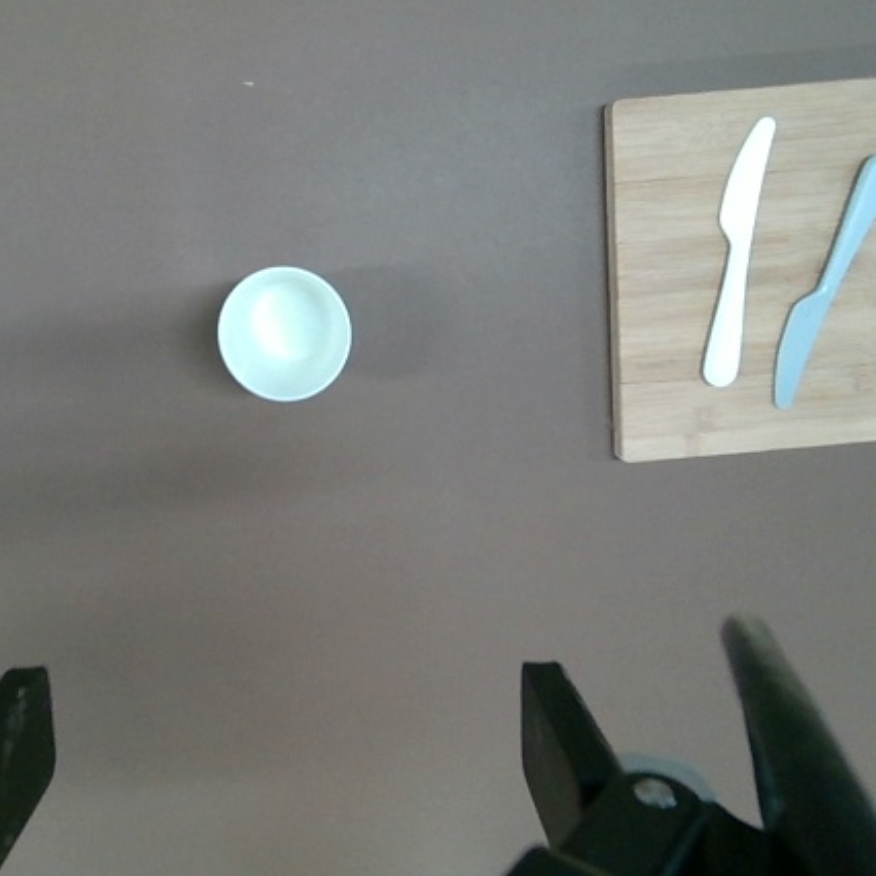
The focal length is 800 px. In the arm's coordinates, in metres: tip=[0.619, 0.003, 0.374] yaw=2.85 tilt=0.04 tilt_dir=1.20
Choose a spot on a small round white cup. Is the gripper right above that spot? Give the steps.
Small round white cup: at (284, 321)
Going straight down, the gripper lands at: (318, 384)
Offset right in the image ≈ -0.018 m
Offset up in the image ≈ 0.048 m
Image right, in the arm's axes = (cos(yaw), sin(yaw)) = (cos(2.85), sin(2.85)) = (-0.958, 0.287)
Image up, in the arm's axes = (-sin(yaw), cos(yaw)) = (-0.287, -0.958)
Move = offset right · image right + offset up · image up = -0.018 · (-0.958, 0.287) + 0.048 · (-0.287, -0.958) = (0.003, -0.051) m
Target = tip + move = (0.619, 0.003) + (0.003, -0.051) = (0.622, -0.048) m
Length of the move = √(0.003² + (-0.051)²) = 0.051 m
Lined up (within 0.02 m)? 0.051 ≥ 0.02, so no
